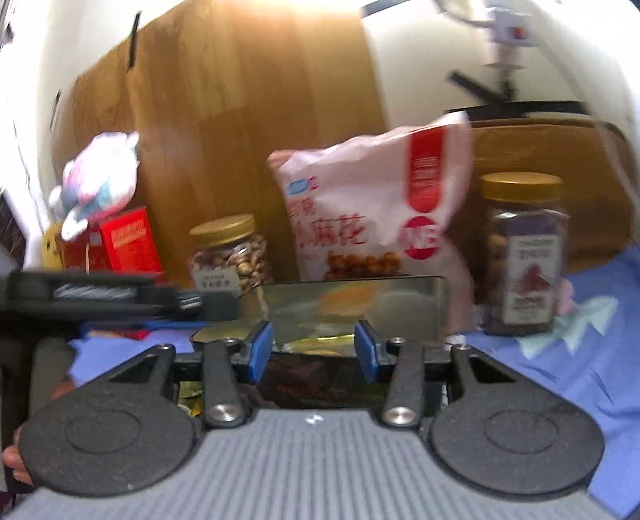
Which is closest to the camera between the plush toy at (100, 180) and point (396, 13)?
Looks like point (396, 13).
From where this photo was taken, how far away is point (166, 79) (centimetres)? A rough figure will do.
Approximately 38 cm.
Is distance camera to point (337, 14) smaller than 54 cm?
Yes.
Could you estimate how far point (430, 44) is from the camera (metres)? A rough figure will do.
That's 0.28 m.
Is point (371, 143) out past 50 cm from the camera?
No.
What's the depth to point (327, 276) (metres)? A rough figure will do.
0.34 m, roughly.
